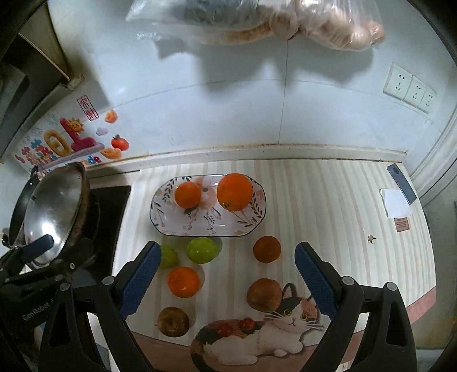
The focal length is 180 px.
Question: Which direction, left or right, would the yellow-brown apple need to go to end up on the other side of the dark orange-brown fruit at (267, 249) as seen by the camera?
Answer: right

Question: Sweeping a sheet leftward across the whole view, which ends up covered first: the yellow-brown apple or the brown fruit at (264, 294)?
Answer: the brown fruit

